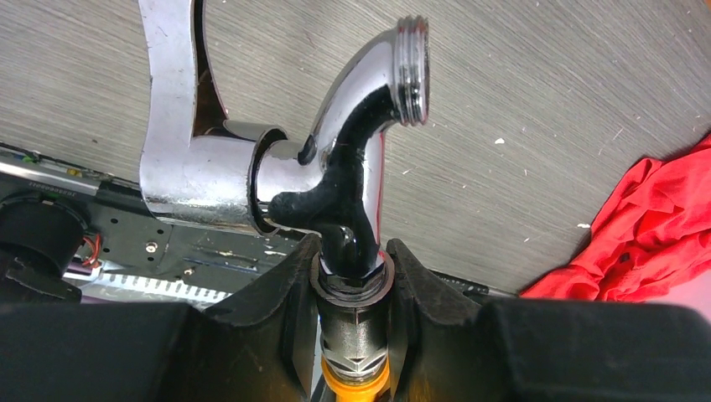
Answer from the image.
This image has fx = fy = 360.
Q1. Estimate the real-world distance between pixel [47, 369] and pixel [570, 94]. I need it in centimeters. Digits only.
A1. 43.5

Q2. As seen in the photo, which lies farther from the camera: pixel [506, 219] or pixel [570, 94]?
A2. pixel [506, 219]

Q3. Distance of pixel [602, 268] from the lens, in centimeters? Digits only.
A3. 54.9

